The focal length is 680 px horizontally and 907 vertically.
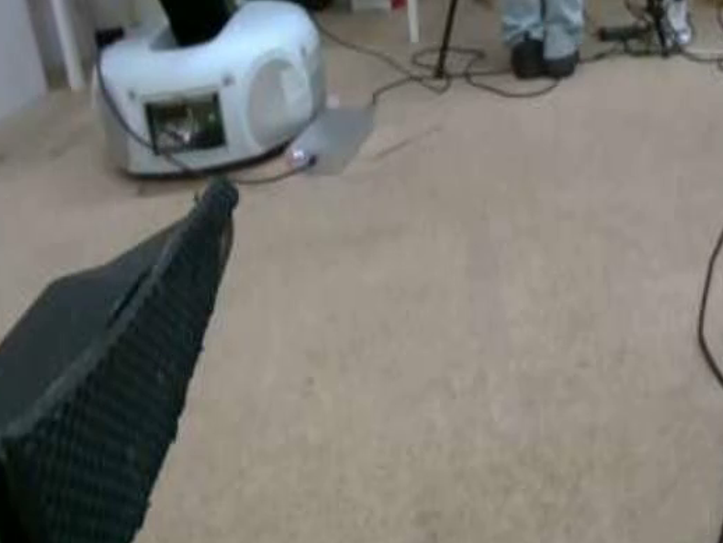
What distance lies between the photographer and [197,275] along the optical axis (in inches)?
4.40

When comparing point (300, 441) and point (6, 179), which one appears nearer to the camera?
point (300, 441)

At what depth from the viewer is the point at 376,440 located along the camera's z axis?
873mm

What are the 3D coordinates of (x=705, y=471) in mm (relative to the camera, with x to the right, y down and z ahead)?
(381, 168, 714)

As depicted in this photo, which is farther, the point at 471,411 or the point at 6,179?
the point at 6,179

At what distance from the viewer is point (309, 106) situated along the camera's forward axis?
1677 mm

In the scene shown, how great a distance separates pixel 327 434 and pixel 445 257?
387 millimetres

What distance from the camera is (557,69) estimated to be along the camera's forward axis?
1828mm

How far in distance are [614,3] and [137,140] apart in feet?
5.47

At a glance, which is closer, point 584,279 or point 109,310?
point 109,310

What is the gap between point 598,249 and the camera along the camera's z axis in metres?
1.11

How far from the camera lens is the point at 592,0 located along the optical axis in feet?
7.90

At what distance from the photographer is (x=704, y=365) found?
2.772 feet

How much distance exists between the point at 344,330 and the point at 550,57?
1.06m

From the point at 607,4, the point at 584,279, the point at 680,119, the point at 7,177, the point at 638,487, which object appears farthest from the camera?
the point at 607,4

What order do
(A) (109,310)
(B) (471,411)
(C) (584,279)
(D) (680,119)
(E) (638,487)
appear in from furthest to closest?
(D) (680,119), (C) (584,279), (B) (471,411), (E) (638,487), (A) (109,310)

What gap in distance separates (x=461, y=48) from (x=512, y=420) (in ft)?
4.95

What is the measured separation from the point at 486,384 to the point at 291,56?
3.040ft

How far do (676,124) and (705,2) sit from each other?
3.257 ft

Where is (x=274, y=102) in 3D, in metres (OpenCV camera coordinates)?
(-0.189, -0.288, 1.613)

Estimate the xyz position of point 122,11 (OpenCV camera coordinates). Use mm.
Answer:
(-921, -769, 2865)

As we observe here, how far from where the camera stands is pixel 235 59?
1564 millimetres

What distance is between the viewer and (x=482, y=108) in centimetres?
172.6
